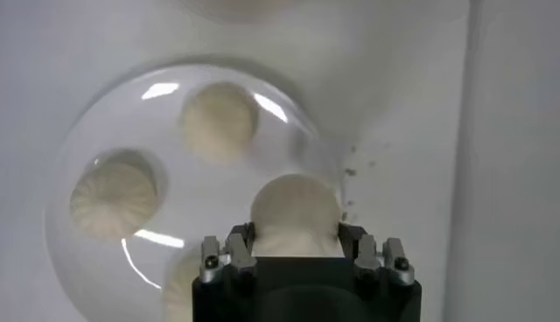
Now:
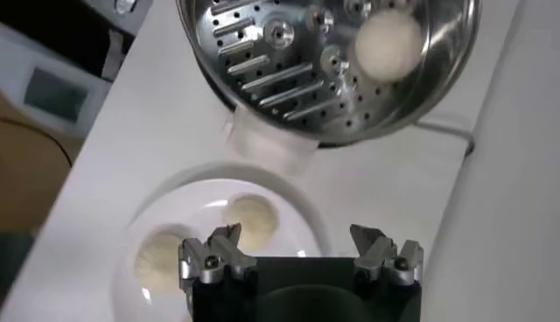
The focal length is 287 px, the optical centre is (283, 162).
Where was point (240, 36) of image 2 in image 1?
out of view
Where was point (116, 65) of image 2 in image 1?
hidden
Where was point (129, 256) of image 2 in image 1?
[67, 202]
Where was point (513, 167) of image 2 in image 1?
out of view
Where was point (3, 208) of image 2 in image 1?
out of view
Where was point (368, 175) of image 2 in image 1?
[360, 37]
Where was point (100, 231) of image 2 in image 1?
[19, 181]
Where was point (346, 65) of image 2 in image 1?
out of view
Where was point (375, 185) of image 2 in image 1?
[372, 48]
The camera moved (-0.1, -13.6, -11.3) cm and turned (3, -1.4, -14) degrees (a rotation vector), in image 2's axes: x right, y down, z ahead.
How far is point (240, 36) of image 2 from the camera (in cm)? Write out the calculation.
Match in image 1: out of view, so can't triangulate
Estimated depth: about 32.0 cm
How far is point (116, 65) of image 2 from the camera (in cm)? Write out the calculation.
Match in image 1: hidden, so can't triangulate
Estimated depth: about 89.8 cm
